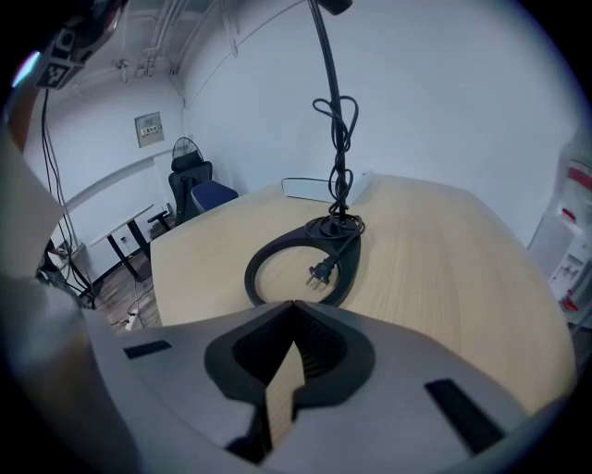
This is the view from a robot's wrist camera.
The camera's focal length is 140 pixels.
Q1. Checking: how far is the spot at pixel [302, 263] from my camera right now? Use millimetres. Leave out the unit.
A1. 204

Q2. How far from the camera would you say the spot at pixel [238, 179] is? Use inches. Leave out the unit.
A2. 62.6

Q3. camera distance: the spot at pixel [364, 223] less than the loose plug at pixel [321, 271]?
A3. no

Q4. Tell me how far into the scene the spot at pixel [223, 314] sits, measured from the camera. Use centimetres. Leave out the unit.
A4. 14.6

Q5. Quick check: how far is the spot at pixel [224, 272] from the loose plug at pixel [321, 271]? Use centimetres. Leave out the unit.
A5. 15.3

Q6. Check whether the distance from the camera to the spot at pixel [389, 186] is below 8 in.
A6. no

